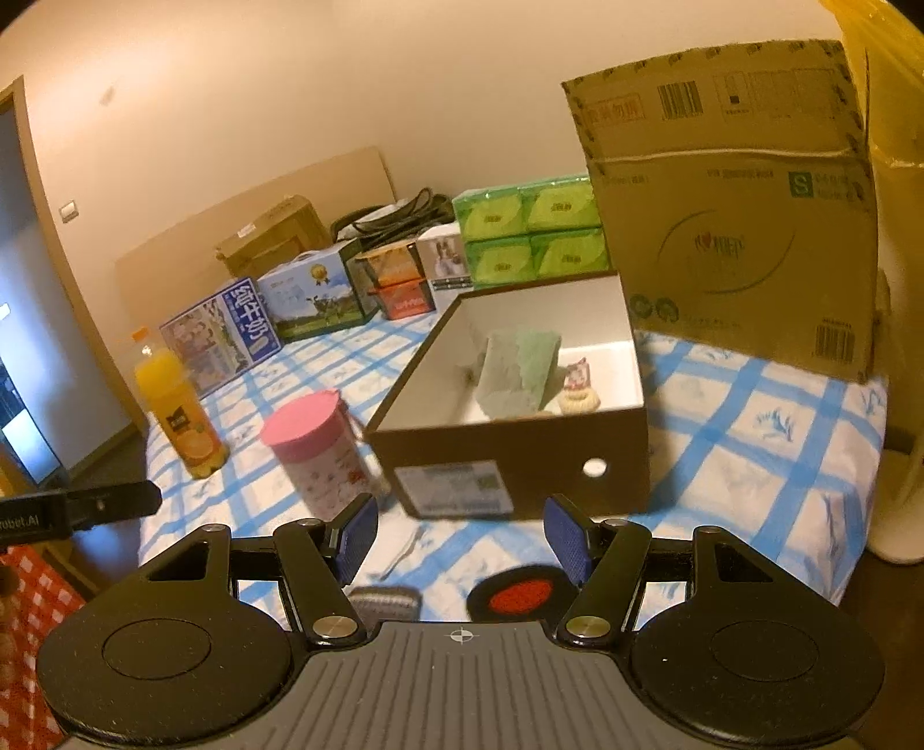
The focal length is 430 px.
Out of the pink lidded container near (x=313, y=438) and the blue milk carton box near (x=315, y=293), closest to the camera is the pink lidded container.
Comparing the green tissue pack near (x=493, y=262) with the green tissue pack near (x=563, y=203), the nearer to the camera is the green tissue pack near (x=563, y=203).
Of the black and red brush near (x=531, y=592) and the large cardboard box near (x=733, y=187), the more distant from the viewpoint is the large cardboard box.
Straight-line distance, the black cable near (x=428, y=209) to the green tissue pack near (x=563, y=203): 112 centimetres.
